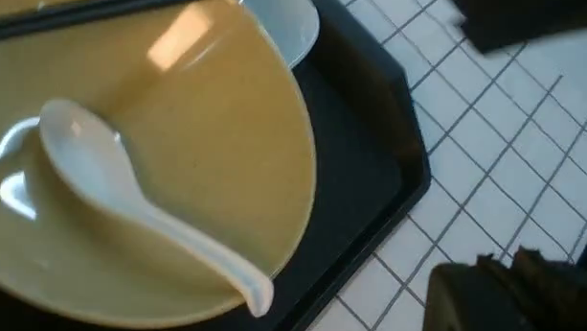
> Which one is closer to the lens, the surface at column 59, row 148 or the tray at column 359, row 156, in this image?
surface at column 59, row 148
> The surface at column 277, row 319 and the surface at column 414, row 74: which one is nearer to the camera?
surface at column 277, row 319
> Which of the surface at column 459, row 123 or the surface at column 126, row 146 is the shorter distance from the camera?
surface at column 126, row 146
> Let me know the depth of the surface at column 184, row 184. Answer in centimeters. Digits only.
45.4
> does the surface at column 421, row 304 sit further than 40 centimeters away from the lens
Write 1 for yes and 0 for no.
1
